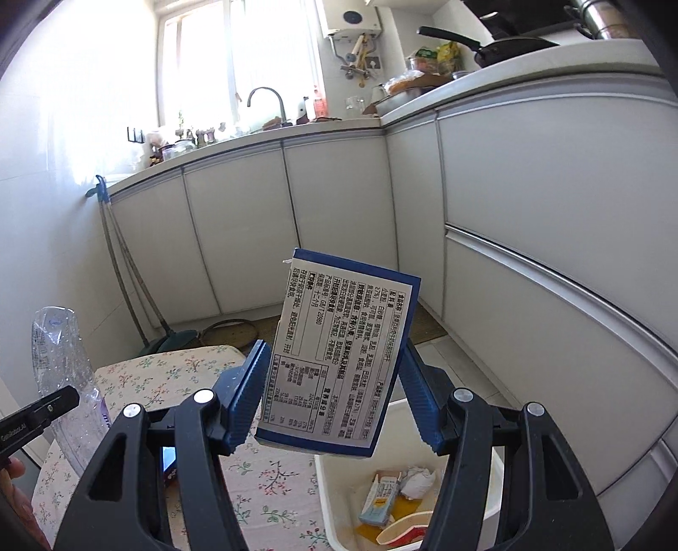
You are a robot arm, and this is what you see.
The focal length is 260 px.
The scene depth at the blue carton is 4.2 inches.
The true width of the blue carton is 2.2 inches.
